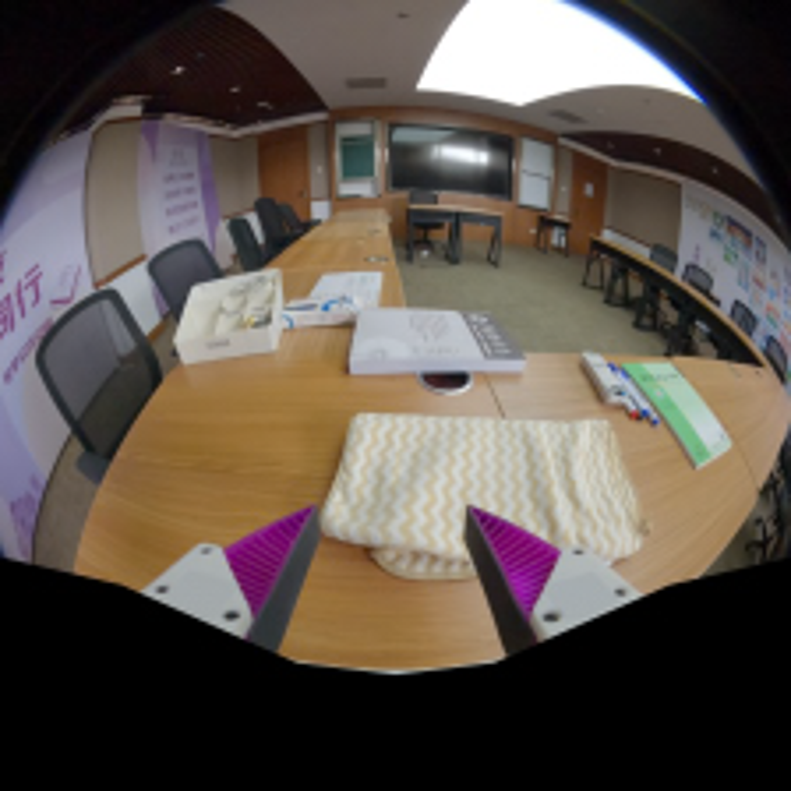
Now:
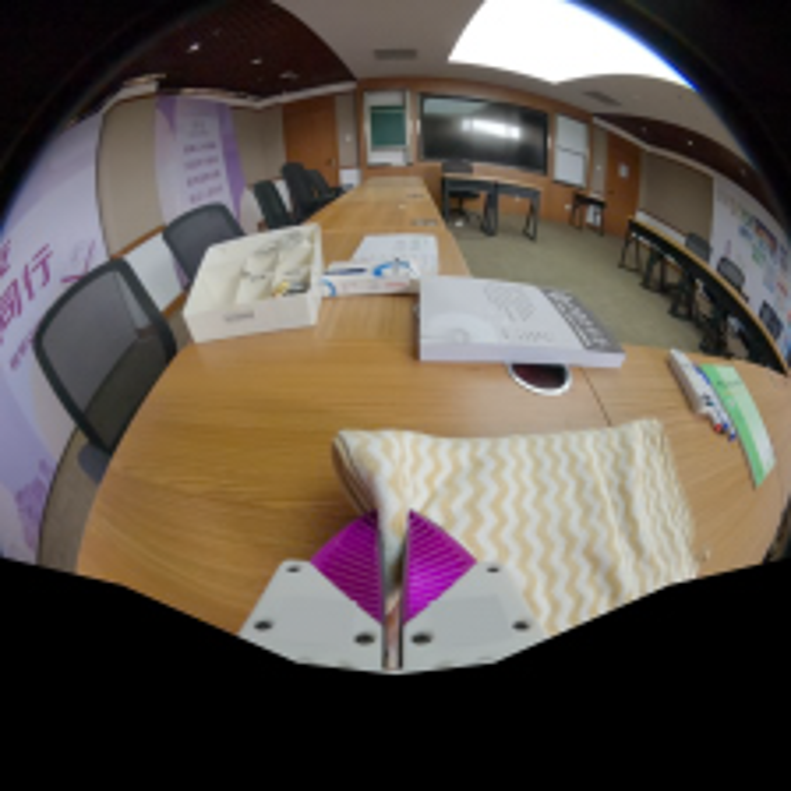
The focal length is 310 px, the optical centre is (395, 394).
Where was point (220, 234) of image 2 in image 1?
[198, 268]
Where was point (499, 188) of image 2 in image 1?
[461, 217]
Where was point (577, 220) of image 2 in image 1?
[542, 243]
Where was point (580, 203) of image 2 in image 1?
[545, 225]
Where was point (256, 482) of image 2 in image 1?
[229, 457]
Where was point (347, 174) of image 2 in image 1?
[318, 206]
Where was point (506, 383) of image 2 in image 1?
[415, 388]
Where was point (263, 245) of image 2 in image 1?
[236, 286]
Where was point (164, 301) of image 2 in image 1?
[148, 327]
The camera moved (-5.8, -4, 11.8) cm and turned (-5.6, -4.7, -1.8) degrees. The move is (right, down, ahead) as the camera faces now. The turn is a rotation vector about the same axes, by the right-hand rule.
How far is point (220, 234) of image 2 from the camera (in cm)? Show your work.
Match in image 1: (198, 268)
Lens distortion: too large to triangulate
Estimated depth ≈ 107.4 cm
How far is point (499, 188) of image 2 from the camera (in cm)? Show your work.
Match in image 1: (461, 217)
Lens distortion: too large to triangulate
Estimated depth ≈ 292.1 cm
